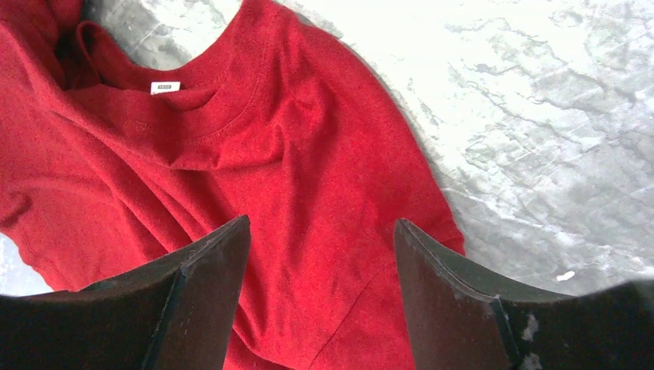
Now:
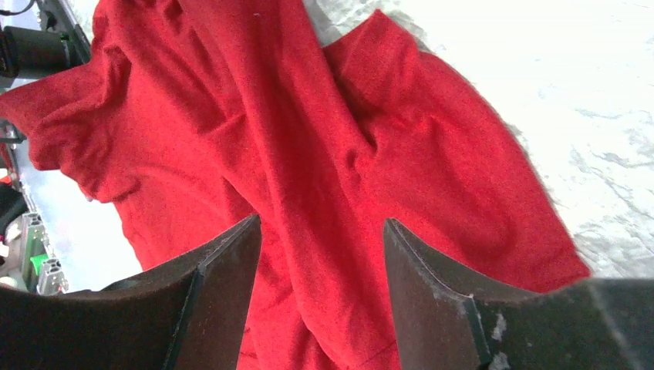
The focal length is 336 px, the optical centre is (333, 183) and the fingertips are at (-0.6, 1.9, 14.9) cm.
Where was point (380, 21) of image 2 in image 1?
[256, 2]
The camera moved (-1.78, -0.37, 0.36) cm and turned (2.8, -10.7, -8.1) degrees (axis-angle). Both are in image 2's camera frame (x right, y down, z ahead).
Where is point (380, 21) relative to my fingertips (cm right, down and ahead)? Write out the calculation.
Match in image 1: (256, 2)
Lens distortion: small
With the camera's turn undone = (256, 2) rotated by (-2.8, 10.7, 8.1) degrees = (345, 21)
Parallax in x = 345 - 380 = -35 px
Pixels from centre = 345 - 333 = 12 px
Depth = (focal length * move right - pixels from centre * move ahead) / parallax = (336 * (-1.78) - 12 * 0.36) / (-35) = (-598.08 - 4.32) / (-35) = -602.4 / (-35) = 17.2 cm
Right of the camera = (x - centre x) * depth / focal length = (380 - 333) * 17.2 / 336 = 2.4 cm
Down from the camera = (y - centre y) * depth / focal length = (21 - 183) * 17.2 / 336 = -8.3 cm
From the fingertips = (right, down, depth) - fingertips = (2.4, -8.3, 17.2) - (-0.6, 1.9, 14.9) = (3.0, -10.2, 2.3) cm
Between the fingers? no
